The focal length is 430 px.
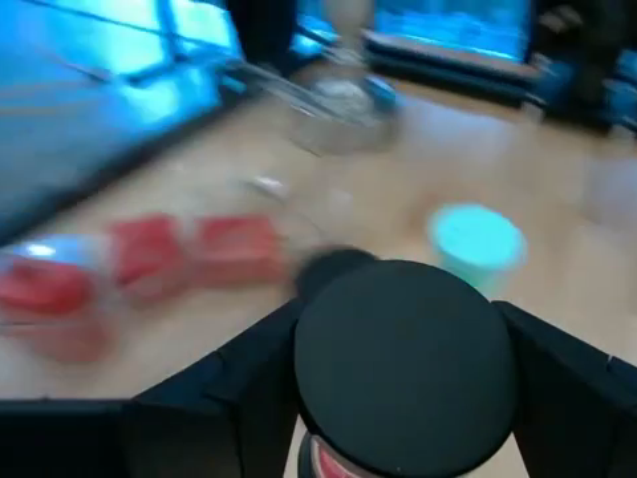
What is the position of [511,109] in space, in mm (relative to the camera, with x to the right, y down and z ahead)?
(254, -170, 544)

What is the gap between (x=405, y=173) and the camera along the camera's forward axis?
1.404 feet

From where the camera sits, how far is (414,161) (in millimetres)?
446

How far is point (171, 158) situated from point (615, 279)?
415mm

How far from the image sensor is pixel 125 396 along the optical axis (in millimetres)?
252

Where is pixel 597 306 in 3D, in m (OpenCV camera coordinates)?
(0.205, 0.049, 0.296)

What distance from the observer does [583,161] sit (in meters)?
0.45

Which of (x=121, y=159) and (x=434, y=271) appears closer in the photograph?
(x=434, y=271)

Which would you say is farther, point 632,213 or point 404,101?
point 404,101

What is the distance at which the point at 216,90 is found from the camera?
0.53 m

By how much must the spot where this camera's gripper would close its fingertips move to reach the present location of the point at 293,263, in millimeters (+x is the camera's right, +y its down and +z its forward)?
(-38, -1, 223)

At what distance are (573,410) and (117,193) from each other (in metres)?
0.40

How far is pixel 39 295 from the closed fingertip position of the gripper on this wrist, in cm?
20.8

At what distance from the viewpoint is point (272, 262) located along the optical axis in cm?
30.1

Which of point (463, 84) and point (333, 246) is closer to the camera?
point (333, 246)

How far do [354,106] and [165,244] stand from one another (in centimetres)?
25.3

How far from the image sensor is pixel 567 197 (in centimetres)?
39.9

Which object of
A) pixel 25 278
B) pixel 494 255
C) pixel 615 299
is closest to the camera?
pixel 494 255

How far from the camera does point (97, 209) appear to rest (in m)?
0.38

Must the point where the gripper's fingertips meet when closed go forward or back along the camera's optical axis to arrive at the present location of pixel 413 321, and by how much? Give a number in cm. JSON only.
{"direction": "back", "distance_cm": 1.9}

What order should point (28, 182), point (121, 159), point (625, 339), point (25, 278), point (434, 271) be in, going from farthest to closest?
point (121, 159)
point (28, 182)
point (625, 339)
point (25, 278)
point (434, 271)

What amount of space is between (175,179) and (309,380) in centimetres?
36.9

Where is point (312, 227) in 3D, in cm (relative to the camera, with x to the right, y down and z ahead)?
(-0.4, -0.9, 36.4)

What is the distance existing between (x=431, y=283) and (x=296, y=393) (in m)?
0.04

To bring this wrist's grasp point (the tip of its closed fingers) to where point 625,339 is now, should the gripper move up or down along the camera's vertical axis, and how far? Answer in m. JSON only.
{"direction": "down", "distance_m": 0.048}

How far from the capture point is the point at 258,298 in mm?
305

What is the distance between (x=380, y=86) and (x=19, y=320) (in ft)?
1.33
